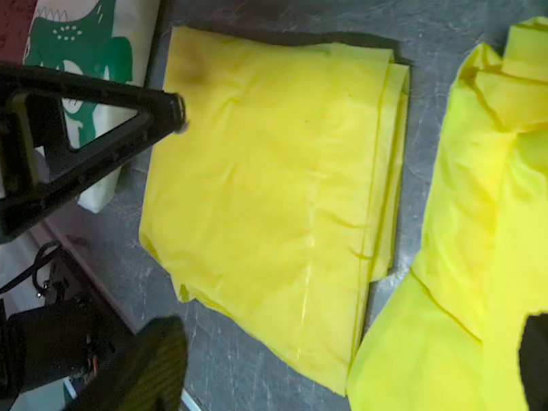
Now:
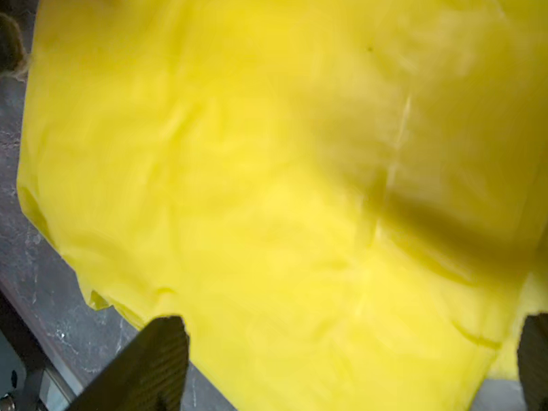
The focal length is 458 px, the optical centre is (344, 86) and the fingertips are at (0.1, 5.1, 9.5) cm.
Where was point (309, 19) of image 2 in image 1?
[281, 111]
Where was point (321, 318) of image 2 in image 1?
[294, 267]
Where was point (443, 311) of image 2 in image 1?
[346, 246]
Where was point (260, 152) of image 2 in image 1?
[264, 180]
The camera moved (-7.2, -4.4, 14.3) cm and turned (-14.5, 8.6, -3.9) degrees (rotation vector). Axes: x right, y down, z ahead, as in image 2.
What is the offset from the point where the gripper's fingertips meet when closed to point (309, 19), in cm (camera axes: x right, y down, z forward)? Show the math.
Same point in image 1: (281, 111)
Lens distortion: small
Without the rotation = (281, 111) rotated by (14.5, -8.6, 3.9) degrees = (209, -15)
Disparity in x = 209 - 309 = -100 px
Pixels from centre = 209 - 344 = -135 px
Depth = (focal length * move right - pixels from centre * move ahead) / disparity = (458 * (-7.2) - (-135) * 14.3) / (-100) = (-3297.6 - (-1930.5)) / (-100) = -1367.1 / (-100) = 13.7 cm
Right of the camera = (x - centre x) * depth / focal length = (309 - 344) * 13.7 / 458 = -1.0 cm
Down from the camera = (y - centre y) * depth / focal length = (19 - 86) * 13.7 / 458 = -2.0 cm
From the fingertips = (right, down, depth) - fingertips = (-1.0, -2.0, 13.7) - (0.1, 5.1, 9.5) = (-1.1, -7.1, 4.2) cm
Between the fingers? no
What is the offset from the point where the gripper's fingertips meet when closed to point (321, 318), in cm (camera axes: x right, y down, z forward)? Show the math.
Same point in image 1: (294, 267)
Lens distortion: small
Without the rotation = (294, 267) rotated by (14.5, -8.6, 3.9) degrees = (220, 140)
Disparity in y = 140 - 318 = -178 px
Pixels from centre = 140 - 86 = 54 px
Depth = (focal length * move down - pixels from centre * move ahead) / disparity = (458 * (-4.4) - 54 * 14.3) / (-178) = (-2015.2 - 772.2) / (-178) = -2787.4 / (-178) = 15.7 cm
Right of the camera: about -0.8 cm
Down from the camera: about 7.4 cm
From the fingertips = (right, down, depth) - fingertips = (-0.8, 7.4, 15.7) - (0.1, 5.1, 9.5) = (-0.9, 2.3, 6.2) cm
Between the fingers? no
